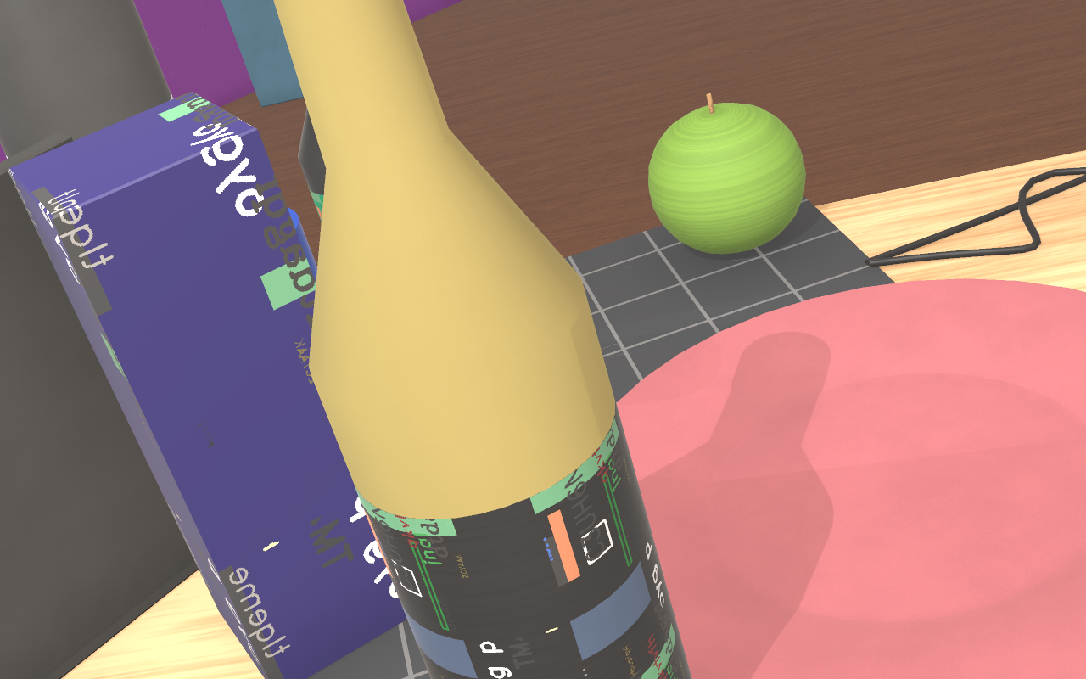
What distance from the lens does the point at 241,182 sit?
1.583 ft

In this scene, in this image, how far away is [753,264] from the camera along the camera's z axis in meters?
0.756

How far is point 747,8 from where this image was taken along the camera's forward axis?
359.1 centimetres

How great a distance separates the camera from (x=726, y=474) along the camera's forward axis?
1.965ft

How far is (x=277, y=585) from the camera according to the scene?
0.540 meters

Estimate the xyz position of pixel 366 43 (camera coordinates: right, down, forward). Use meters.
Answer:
(-0.041, -0.068, 0.330)

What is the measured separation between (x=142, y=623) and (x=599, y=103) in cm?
276.4

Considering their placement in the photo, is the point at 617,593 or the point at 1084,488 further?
the point at 1084,488

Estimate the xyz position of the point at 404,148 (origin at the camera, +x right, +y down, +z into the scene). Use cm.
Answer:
(-3.3, -4.5, 34.2)

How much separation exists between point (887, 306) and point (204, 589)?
0.332 metres

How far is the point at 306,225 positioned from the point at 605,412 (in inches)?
110.05

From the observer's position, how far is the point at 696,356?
0.659 m

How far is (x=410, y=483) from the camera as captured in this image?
0.365 metres

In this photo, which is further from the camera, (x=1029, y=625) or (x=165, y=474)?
(x=165, y=474)

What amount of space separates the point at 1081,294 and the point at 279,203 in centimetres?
34.9

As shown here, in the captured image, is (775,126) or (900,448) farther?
(775,126)

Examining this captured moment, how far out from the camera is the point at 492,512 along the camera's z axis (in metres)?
0.366

